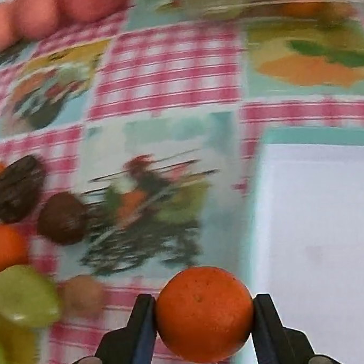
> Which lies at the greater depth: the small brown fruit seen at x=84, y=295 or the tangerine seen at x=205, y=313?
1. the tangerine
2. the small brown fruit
2
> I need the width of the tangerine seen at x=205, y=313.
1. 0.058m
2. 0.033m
2
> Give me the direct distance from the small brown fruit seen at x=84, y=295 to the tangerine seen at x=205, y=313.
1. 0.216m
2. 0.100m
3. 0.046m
2
